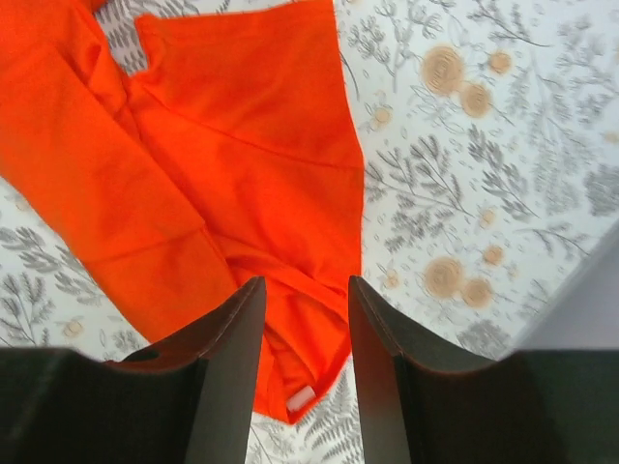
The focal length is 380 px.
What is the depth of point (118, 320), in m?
0.298
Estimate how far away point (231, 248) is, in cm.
28.1
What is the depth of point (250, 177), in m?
0.290
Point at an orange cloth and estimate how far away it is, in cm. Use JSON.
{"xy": [191, 176], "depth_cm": 26.7}
